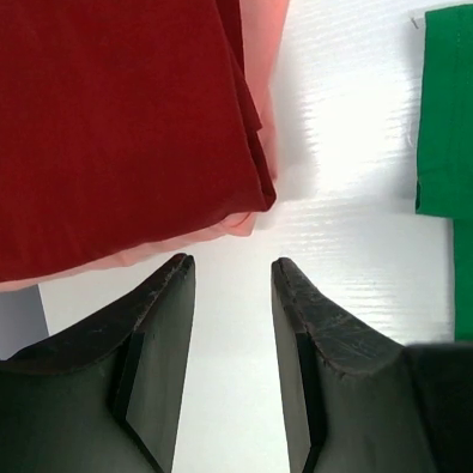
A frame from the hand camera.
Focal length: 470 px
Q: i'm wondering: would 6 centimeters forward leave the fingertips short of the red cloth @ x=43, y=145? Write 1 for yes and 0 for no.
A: 1
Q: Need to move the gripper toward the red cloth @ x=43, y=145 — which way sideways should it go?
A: left
